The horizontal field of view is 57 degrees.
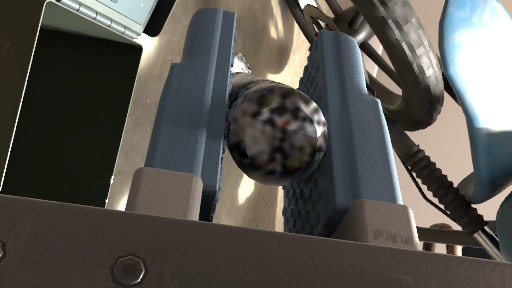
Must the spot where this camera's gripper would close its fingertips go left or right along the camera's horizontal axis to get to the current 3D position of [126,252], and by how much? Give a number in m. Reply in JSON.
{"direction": "left", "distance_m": 0.019}

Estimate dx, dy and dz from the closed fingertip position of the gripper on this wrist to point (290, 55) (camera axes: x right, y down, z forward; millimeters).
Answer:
(109, -265, 1383)

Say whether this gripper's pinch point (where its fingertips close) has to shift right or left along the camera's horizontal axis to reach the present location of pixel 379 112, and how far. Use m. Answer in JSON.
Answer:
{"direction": "right", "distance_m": 0.025}

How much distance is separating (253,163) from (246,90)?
19 mm

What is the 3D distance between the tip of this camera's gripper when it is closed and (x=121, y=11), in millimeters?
382

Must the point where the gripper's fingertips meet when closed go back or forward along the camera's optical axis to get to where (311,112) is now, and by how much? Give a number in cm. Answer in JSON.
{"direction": "back", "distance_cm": 4.0}

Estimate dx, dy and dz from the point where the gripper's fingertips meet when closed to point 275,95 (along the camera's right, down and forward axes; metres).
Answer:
(0.002, 0.010, -0.041)

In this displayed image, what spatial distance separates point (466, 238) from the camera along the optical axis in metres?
1.072

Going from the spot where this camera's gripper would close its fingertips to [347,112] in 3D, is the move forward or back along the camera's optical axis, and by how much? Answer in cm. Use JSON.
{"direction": "back", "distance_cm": 3.2}

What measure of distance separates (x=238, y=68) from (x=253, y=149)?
0.636 ft

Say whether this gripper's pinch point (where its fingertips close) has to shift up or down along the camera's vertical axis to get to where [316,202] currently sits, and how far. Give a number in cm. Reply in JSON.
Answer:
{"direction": "down", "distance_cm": 3.1}

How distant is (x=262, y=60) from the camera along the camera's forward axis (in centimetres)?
130.4

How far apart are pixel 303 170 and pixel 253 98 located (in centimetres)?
1.7

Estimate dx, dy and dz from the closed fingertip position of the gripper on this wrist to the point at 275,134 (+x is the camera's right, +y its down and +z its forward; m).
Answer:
(0.002, 0.017, -0.041)

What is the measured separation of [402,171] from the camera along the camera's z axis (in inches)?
99.99

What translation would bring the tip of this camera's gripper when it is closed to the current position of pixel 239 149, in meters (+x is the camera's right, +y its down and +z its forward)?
(-0.005, 0.020, -0.040)

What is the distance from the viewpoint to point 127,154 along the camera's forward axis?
0.825 m

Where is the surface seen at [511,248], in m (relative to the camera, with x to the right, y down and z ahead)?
(0.421, 0.172, 0.777)

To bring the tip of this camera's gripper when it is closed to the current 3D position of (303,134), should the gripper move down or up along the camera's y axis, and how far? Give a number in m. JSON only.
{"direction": "down", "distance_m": 0.017}

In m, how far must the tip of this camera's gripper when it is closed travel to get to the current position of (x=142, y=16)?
0.404
